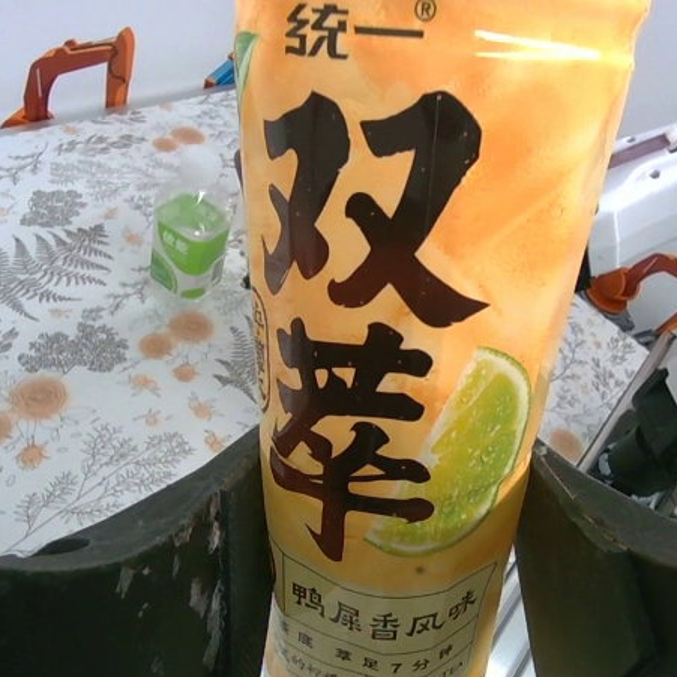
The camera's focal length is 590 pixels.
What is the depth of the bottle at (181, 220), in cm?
50.5
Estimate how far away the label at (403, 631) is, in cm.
12.2
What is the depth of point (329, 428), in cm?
9.3
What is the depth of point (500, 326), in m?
0.084
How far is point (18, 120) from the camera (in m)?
0.692
